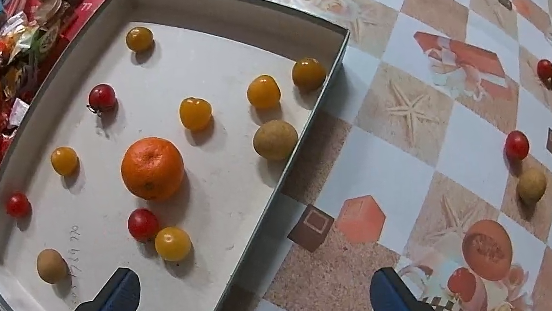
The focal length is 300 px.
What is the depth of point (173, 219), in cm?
18.8
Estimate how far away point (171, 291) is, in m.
0.179
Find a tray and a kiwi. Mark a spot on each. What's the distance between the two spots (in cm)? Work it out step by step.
Tray: at (216, 39), depth ≈ 21.6 cm
Kiwi: at (276, 138), depth ≈ 17.1 cm
Difference in the image plane ≈ 9.9 cm
Depth difference = 21.6 - 17.1 = 4.5 cm
Distance = √(difference in the image plane² + depth difference²) = √(9.9² + 4.5²) = 10.9 cm
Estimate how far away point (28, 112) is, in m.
0.188
